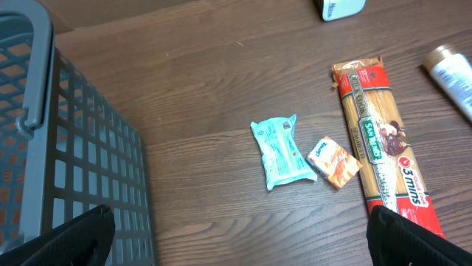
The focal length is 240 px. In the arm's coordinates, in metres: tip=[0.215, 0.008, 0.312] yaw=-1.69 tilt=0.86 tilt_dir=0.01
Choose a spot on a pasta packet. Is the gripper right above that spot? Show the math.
Pasta packet: pixel (380, 140)
Where the gripper would land: (264, 228)
Error right in the picture ≈ 0.189 m
Error up in the picture ≈ 0.130 m
Picture right, in the arm's axes = (cos(yaw), sin(yaw)) = (cos(-1.69), sin(-1.69)) = (-0.119, -0.993)
Picture up, in the arm's axes = (-sin(yaw), cos(yaw)) = (0.993, -0.119)
Move = error right · picture right + error up · picture up = 0.189 · (-0.119, -0.993) + 0.130 · (0.993, -0.119) = (0.107, -0.203) m
New position = tip + move = (0.215, 0.008) + (0.107, -0.203) = (0.322, -0.195) m
Length of the move = √(0.107² + (-0.203)²) = 0.229 m
Lined up (within 0.02 m)? 0.229 ≥ 0.02, so no
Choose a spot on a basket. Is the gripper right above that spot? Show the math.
Basket: pixel (66, 148)
Where the gripper would land: (264, 228)
Error right in the picture ≈ -0.181 m
Error up in the picture ≈ 0.067 m
Picture right, in the arm's axes = (cos(yaw), sin(yaw)) = (cos(-1.69), sin(-1.69)) = (-0.119, -0.993)
Picture up, in the arm's axes = (-sin(yaw), cos(yaw)) = (0.993, -0.119)
Move = error right · picture right + error up · picture up = -0.181 · (-0.119, -0.993) + 0.067 · (0.993, -0.119) = (0.088, 0.172) m
New position = tip + move = (0.215, 0.008) + (0.088, 0.172) = (0.303, 0.180) m
Length of the move = √(0.088² + 0.172²) = 0.193 m
Lined up (within 0.02 m)? 0.193 ≥ 0.02, so no
